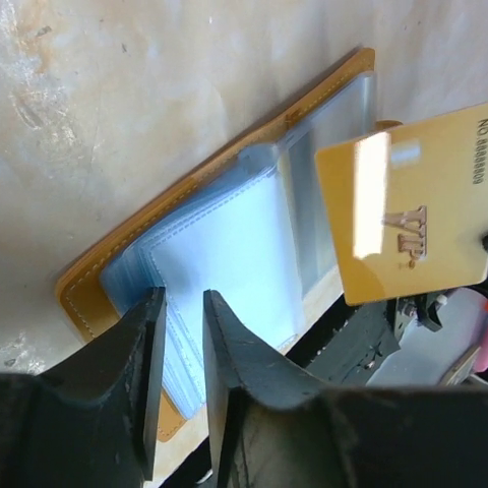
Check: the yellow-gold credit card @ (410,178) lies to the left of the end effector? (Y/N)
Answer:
N
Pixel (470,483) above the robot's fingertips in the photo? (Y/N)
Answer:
N
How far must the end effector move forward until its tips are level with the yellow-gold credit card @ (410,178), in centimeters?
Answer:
2.9 cm
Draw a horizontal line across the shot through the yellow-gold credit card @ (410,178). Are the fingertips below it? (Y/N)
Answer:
Y
